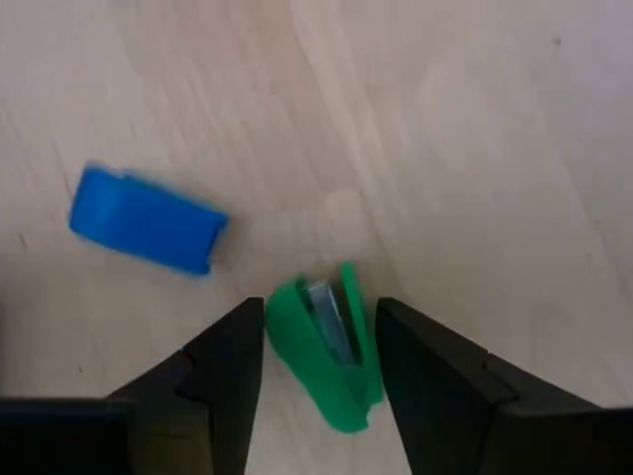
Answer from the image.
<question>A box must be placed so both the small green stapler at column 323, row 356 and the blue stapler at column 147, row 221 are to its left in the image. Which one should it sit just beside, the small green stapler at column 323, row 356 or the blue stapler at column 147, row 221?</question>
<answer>The small green stapler.</answer>
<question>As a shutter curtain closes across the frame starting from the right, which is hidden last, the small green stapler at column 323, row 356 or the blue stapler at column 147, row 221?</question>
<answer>The blue stapler.</answer>
